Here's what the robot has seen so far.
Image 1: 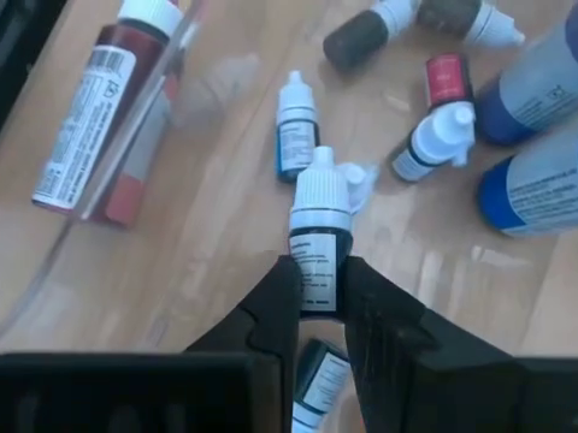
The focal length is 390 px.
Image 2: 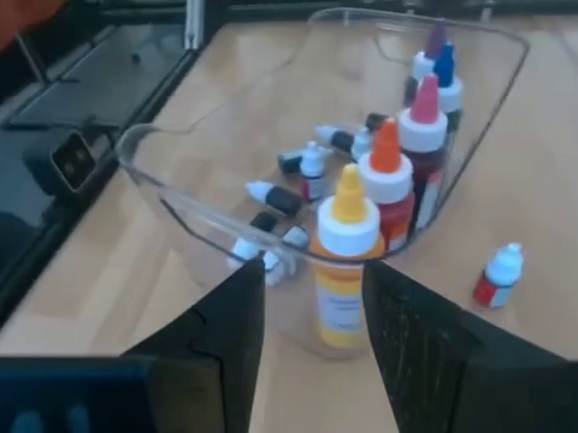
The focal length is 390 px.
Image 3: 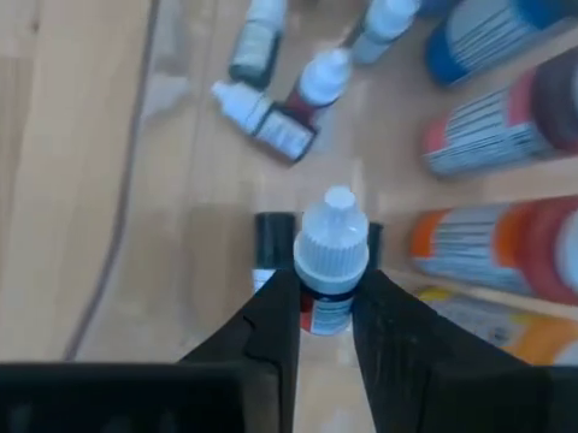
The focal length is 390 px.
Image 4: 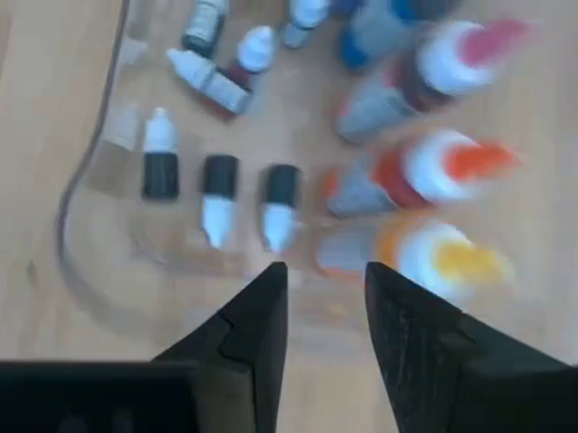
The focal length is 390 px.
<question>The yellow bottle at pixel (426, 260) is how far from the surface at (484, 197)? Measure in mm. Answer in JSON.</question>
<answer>{"value_mm": 149}</answer>
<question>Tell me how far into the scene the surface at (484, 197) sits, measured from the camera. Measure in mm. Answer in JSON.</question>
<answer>{"value_mm": 270}</answer>
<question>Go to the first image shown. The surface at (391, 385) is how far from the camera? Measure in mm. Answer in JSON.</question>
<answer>{"value_mm": 70}</answer>
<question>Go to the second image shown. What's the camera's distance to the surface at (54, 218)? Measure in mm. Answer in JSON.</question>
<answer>{"value_mm": 319}</answer>
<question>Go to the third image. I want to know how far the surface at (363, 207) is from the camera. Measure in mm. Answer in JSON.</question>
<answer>{"value_mm": 188}</answer>
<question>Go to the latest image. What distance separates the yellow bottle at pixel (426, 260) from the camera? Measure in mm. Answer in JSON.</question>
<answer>{"value_mm": 149}</answer>
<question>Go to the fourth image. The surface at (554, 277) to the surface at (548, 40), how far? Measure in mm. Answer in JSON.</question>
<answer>{"value_mm": 176}</answer>
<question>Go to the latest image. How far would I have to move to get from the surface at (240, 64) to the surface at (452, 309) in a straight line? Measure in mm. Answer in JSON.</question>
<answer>{"value_mm": 175}</answer>
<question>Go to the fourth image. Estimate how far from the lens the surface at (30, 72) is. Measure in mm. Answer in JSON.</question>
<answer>{"value_mm": 186}</answer>
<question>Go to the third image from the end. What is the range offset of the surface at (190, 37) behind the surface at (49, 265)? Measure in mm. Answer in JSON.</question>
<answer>{"value_mm": 286}</answer>
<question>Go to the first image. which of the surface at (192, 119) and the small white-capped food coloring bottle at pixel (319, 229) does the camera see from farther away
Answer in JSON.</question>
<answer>{"value": "surface at (192, 119)"}</answer>
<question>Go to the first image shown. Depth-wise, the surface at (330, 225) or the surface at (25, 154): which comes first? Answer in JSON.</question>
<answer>{"value": "surface at (330, 225)"}</answer>
